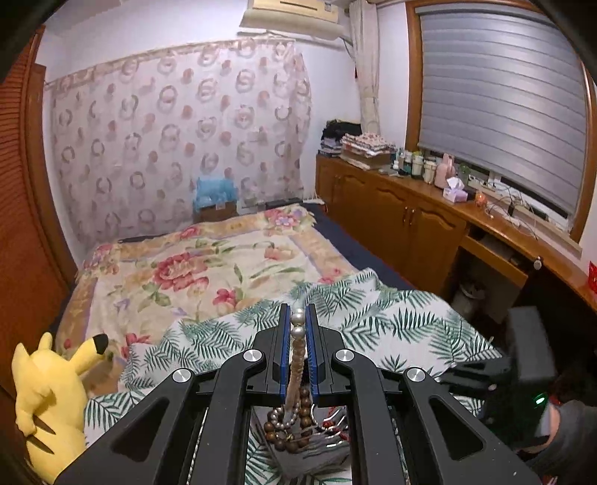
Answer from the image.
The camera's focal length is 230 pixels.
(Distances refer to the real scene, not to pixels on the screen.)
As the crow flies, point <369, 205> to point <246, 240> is 0.98 metres.
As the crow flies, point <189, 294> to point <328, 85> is 2.08 metres.
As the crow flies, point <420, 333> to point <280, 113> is 1.94 metres.
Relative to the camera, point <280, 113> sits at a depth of 1.69 metres.
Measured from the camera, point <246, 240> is 1.14 metres away.
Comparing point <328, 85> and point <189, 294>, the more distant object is point <328, 85>.
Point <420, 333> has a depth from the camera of 0.34 metres.
